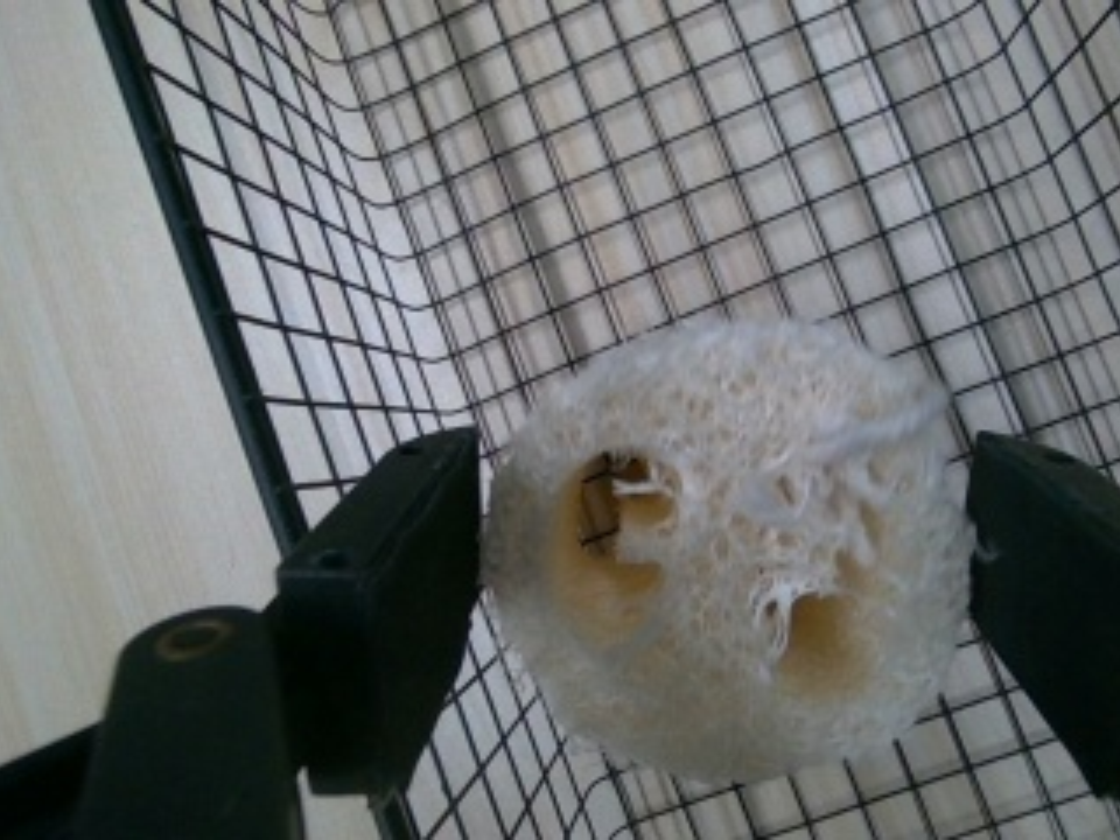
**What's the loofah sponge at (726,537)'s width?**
5.9 cm or so.

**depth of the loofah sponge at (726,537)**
8.5 cm.

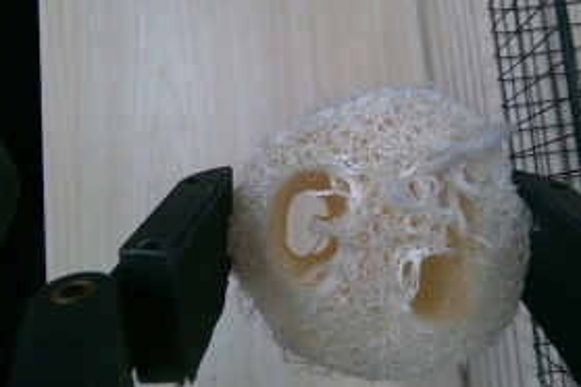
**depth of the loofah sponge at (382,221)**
8.3 cm.

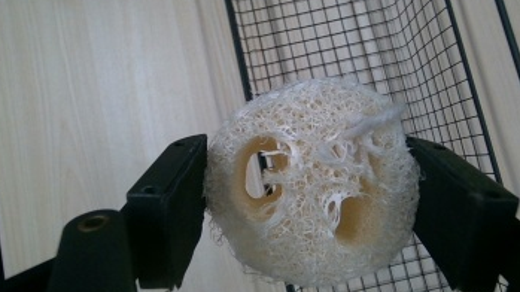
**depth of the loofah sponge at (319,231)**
8.3 cm.

